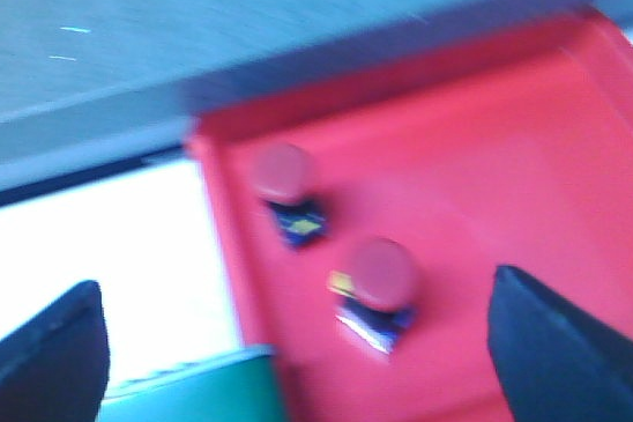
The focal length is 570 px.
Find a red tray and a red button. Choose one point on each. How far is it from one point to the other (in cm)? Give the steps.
Red tray: at (509, 146), depth: about 41.2 cm
Red button: at (381, 269), depth: about 29.1 cm
Offset in the image plane: about 12.9 cm
Depth offset = 41.2 - 29.1 = 12.1 cm
Total distance = sqrt(offset in the image plane^2 + depth offset^2) = sqrt(12.9^2 + 12.1^2) = 17.7 cm
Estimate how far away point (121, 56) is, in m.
0.363
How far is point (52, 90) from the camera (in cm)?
35.1
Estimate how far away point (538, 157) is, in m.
0.404
